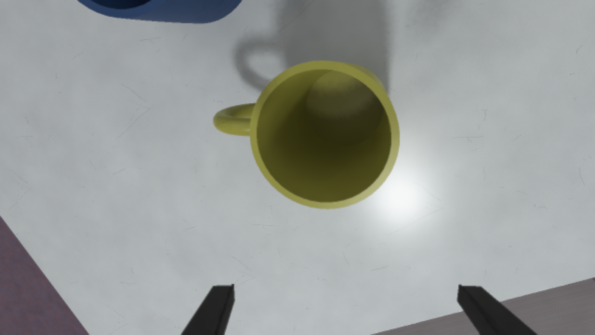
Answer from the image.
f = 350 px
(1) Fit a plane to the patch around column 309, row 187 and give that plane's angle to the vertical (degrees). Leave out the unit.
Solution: 3
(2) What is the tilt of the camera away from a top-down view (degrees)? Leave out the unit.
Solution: 23
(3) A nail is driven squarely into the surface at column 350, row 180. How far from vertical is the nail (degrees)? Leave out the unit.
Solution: 87
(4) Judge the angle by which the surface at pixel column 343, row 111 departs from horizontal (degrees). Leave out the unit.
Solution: 0
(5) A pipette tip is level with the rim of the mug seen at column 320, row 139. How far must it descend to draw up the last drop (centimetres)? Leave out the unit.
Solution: 9.1
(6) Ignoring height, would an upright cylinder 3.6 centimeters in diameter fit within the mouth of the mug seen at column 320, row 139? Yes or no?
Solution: Yes.
